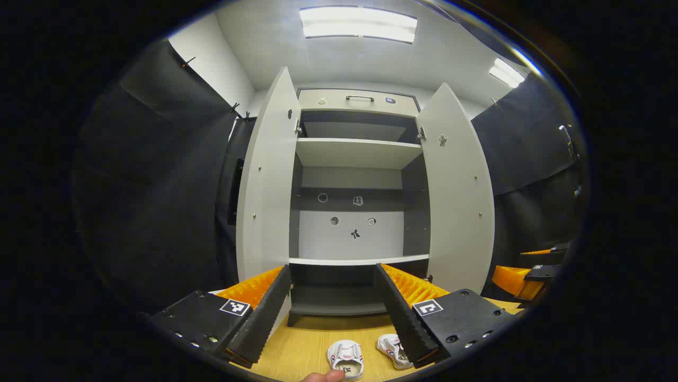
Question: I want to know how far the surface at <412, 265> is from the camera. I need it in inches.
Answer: 20.9 inches

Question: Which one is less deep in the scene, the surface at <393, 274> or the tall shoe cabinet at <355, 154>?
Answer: the surface at <393, 274>

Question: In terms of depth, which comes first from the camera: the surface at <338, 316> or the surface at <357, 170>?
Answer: the surface at <338, 316>

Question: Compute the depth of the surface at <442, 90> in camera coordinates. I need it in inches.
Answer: 14.6 inches

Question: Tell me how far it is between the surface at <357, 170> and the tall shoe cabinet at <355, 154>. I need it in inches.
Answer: 4.6 inches

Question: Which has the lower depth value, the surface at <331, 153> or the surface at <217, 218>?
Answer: the surface at <331, 153>

